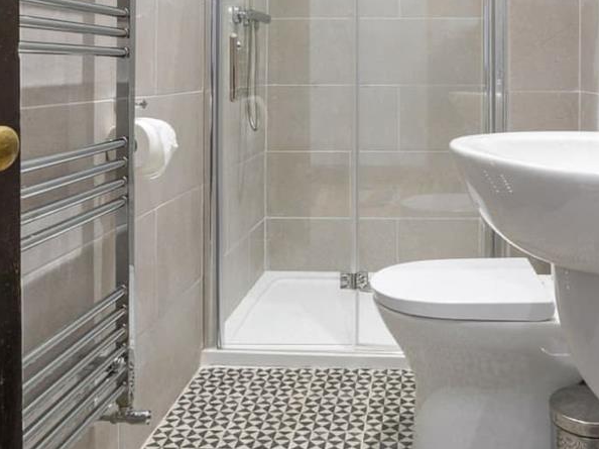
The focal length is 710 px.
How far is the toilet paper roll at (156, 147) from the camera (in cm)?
167.4
